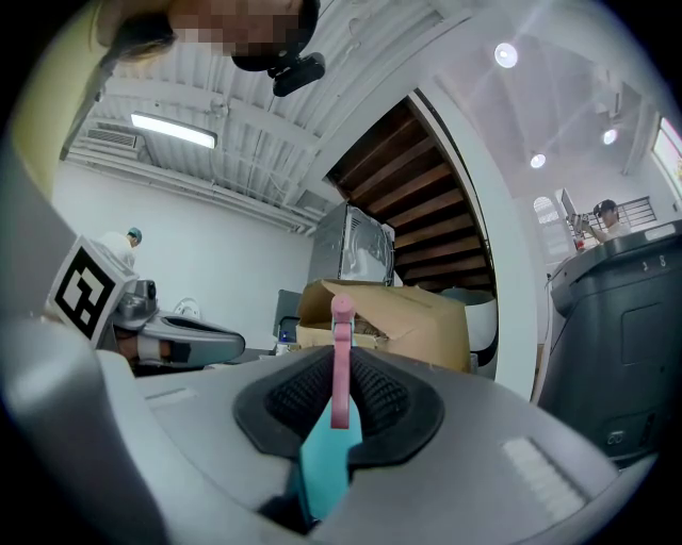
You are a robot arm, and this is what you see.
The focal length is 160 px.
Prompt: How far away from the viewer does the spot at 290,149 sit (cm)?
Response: Roughly 160.8 centimetres.

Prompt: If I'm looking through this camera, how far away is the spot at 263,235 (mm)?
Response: It's about 2571 millimetres away.

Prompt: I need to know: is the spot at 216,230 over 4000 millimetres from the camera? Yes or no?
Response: no

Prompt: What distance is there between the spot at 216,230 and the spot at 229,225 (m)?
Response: The distance is about 0.222 metres.

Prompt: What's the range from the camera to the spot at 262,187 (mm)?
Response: Roughly 2273 millimetres.

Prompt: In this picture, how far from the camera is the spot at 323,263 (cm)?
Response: I'd say 121.5 centimetres.

